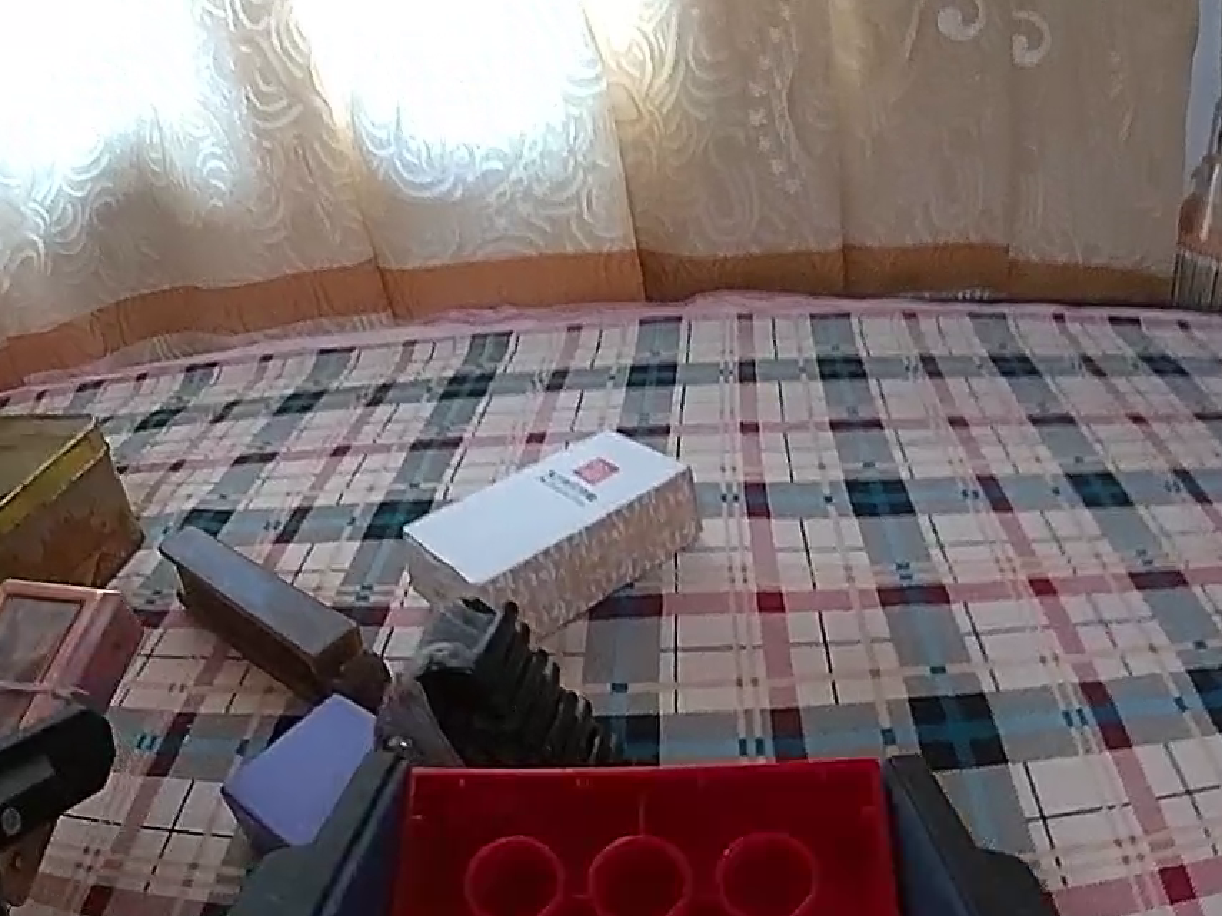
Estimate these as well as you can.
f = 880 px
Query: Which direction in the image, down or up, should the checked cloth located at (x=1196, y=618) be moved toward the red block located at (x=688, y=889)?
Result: Down.
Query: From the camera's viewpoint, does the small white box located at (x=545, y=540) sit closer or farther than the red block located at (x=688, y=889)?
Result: Farther.
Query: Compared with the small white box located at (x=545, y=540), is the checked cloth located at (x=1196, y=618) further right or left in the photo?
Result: Right.
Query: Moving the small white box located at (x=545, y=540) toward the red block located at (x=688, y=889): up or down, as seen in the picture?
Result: Down.
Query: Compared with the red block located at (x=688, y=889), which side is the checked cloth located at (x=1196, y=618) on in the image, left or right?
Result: Right.
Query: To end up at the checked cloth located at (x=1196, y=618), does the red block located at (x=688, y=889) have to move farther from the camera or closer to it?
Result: Farther.
